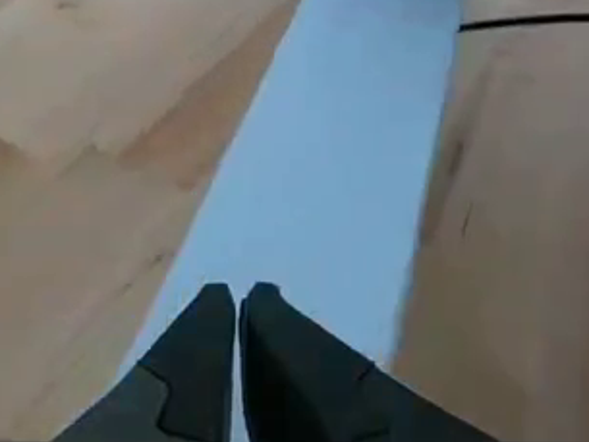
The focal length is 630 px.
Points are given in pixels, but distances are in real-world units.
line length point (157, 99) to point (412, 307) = 0.135 m
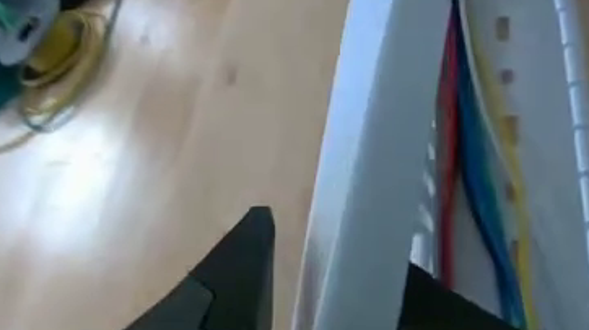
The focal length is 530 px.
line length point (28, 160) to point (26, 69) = 0.087 m
